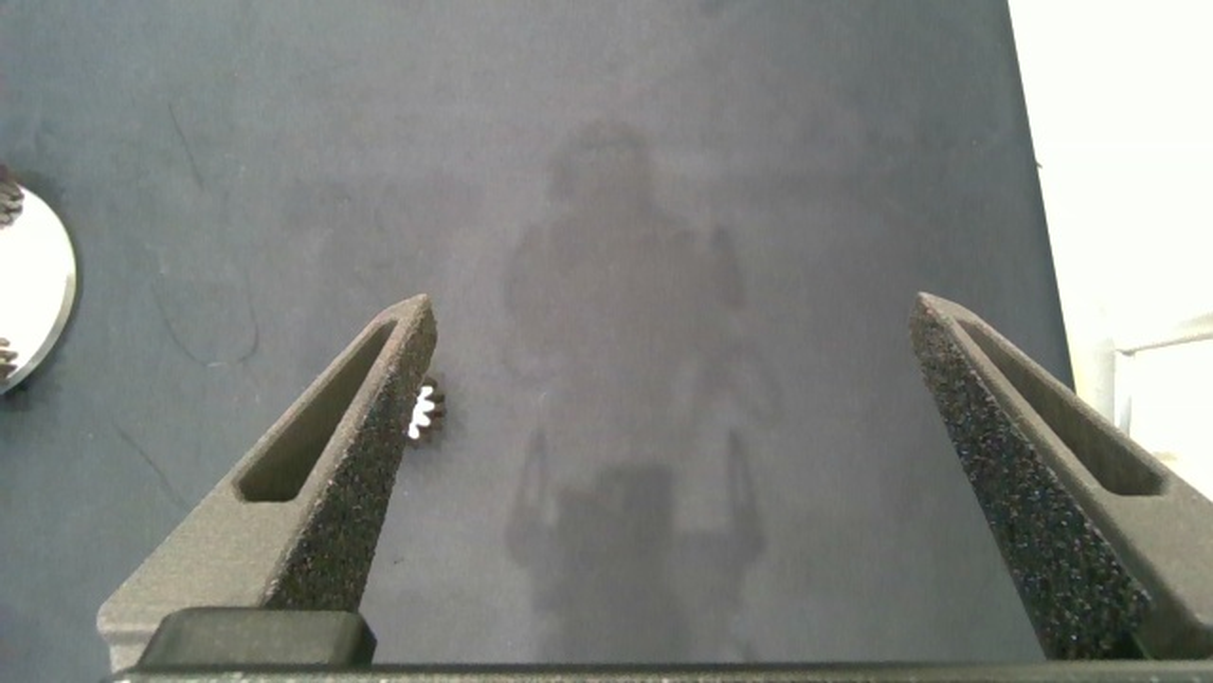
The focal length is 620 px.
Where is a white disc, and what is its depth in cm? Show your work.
Position in the image: (35, 245)
Opposite edges: (37, 198), (37, 367)
Apparent size = 367 - 198 = 169 px
Physical size ≈ 9.3 cm
Depth = focal length * physical size / apparent size = 620 * 9.3 / 169 = 34.1 cm
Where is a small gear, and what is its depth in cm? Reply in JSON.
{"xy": [436, 416], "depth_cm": 32.8}
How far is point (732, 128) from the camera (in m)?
0.368
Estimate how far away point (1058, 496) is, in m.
0.080
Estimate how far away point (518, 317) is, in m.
0.344
